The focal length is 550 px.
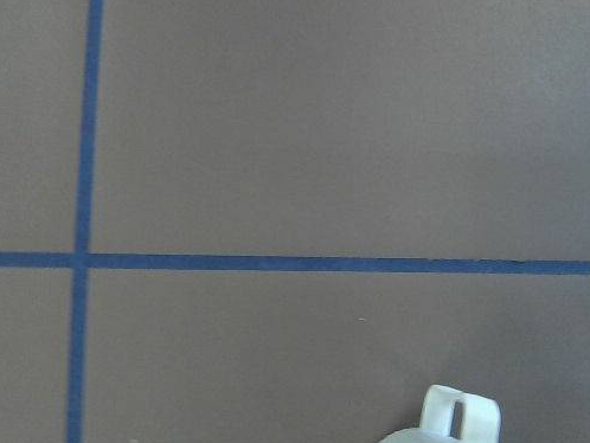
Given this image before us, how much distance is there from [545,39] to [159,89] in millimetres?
292

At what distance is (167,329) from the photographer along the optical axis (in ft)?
1.18

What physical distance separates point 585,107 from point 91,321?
385mm

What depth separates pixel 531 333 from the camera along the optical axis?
0.37 meters

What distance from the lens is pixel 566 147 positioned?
0.40 m

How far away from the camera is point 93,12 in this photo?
1.319 ft

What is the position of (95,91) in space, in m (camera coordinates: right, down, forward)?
(-0.138, -0.089, 0.390)

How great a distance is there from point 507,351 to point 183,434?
0.729ft

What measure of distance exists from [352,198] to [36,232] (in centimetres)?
21.2

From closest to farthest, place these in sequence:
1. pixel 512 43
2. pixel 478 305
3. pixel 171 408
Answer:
1. pixel 171 408
2. pixel 478 305
3. pixel 512 43

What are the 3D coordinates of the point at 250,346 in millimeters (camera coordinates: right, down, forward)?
(-29, 82, 360)

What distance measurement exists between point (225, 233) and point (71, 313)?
11.0 centimetres

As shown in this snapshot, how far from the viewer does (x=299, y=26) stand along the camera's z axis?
40.9 cm

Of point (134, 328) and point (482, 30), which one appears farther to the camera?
point (482, 30)

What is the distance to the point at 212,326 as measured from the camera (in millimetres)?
362

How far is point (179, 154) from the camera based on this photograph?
384mm

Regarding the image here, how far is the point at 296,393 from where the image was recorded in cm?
35.6

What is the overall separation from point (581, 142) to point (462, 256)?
129mm

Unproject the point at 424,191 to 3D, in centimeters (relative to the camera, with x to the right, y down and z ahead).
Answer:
(9.2, -2.1, 39.0)

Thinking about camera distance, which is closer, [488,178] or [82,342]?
[82,342]

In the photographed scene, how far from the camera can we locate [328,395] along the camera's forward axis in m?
0.36

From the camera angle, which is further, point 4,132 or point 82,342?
point 4,132

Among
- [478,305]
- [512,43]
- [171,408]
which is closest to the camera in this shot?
[171,408]
